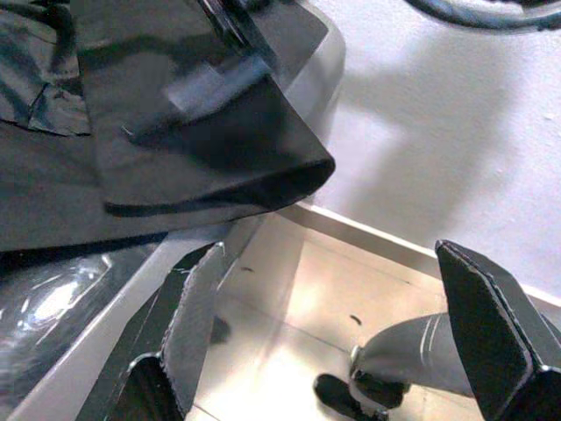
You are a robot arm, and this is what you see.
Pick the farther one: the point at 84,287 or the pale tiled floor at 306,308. The pale tiled floor at 306,308 is farther.
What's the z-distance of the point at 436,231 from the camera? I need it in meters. Approximately 0.847 meters.
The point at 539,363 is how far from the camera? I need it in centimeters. Approximately 6.5 centimeters.
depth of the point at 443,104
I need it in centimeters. Approximately 62.5 centimeters.
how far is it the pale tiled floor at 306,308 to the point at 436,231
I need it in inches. It comes to 14.5 inches.
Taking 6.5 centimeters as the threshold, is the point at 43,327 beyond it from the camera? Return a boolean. true
